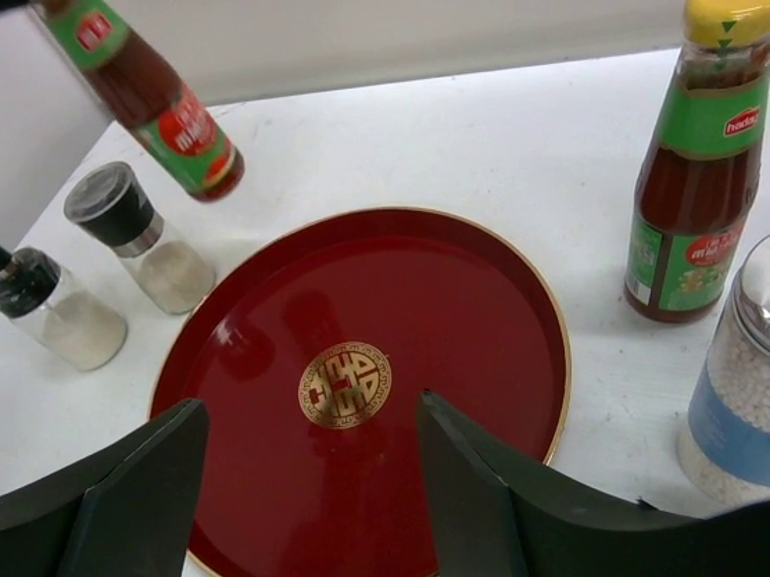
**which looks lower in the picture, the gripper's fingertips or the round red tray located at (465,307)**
the gripper's fingertips

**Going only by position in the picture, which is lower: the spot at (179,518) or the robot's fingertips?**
the spot at (179,518)

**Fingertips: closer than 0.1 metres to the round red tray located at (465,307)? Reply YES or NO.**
NO

